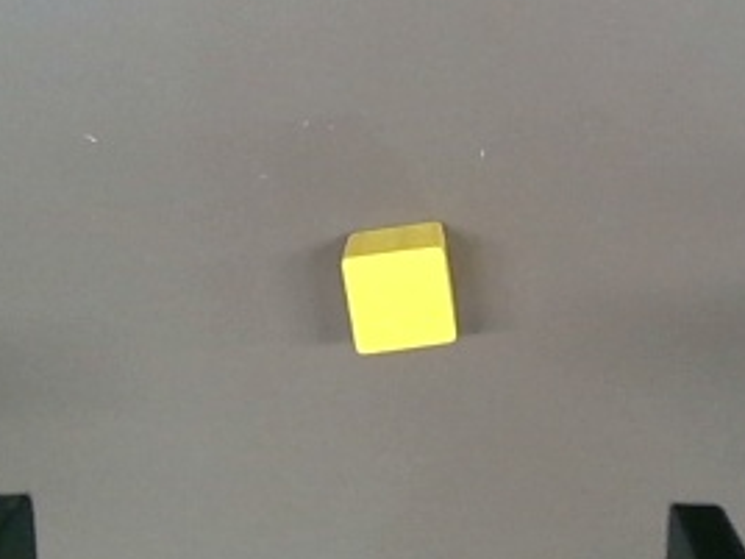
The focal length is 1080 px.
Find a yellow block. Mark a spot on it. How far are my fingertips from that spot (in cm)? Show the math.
Where the fingertips would meet: pixel (361, 529), depth ≈ 16.4 cm
Yellow block: pixel (398, 271), depth ≈ 51.1 cm
Ahead = object depth − fingertip depth = 51.1 − 16.4 = 34.7 cm
Right of the fingertips ≈ -0.5 cm
Down from the fingertips ≈ 0.3 cm
Straight-line distance = √(ahead² + right² + down²) = √(34.7² + (-0.5)² + 0.3²) = 34.7 cm
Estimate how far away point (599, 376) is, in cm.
57.3
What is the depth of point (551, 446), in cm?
58.1
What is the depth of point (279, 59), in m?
0.542
